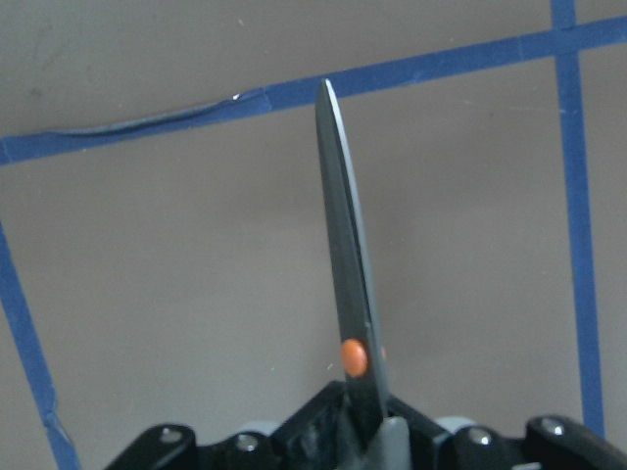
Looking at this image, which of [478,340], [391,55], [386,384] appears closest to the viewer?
[386,384]

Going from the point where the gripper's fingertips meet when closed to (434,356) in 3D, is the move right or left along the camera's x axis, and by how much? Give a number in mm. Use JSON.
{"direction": "right", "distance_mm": 41}

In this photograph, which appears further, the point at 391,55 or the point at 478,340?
the point at 478,340

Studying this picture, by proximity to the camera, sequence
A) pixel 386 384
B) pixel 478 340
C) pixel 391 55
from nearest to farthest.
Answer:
1. pixel 386 384
2. pixel 391 55
3. pixel 478 340

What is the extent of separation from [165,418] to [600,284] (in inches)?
7.94

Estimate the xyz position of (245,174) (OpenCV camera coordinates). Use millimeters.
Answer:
(-28, -25, 183)

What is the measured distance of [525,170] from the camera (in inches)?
7.50

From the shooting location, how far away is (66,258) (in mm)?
185

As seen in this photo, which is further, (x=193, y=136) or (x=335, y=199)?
(x=193, y=136)

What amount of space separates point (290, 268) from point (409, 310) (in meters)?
0.055

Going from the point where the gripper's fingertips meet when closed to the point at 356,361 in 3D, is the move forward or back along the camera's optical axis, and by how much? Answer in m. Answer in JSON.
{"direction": "back", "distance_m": 0.037}

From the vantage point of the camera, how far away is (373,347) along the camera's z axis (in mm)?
121

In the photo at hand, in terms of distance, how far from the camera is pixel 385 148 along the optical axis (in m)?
0.185

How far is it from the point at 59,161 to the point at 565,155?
0.206m

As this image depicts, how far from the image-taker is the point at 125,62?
17.3 centimetres

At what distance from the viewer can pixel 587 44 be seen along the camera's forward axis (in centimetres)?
18.3

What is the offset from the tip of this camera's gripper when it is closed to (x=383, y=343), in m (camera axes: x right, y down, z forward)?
(0.018, -0.011, 0.040)

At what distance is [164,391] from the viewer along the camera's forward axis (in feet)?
0.650

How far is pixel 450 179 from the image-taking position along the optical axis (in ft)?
0.621

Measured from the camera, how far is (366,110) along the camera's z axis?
182 mm

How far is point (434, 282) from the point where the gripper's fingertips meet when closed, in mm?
66

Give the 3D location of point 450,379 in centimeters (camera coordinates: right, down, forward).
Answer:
(6.1, 6.5, 20.5)

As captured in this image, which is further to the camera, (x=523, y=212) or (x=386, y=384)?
(x=523, y=212)

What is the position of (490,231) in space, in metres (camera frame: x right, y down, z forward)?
(0.075, -0.002, 0.194)

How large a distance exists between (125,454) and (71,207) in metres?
0.116

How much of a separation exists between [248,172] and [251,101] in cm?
2.8

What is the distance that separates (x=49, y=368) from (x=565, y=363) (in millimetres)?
228
